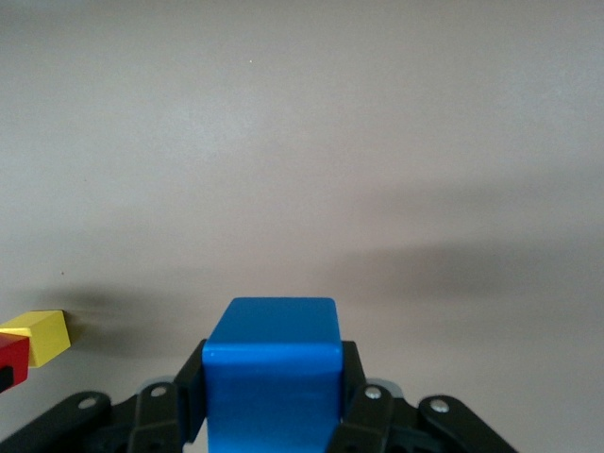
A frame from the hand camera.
1. How far is point (x=209, y=410) from me, looking through this camera?
Approx. 133 mm.
2. How far is point (x=476, y=359) from where the picture was taken?
Approx. 392 mm.
3. For this image, determine the depth of point (x=264, y=394).
Approx. 130 mm.
4. Given 800 mm, is point (x=461, y=285) nearer the camera than that?
Yes.
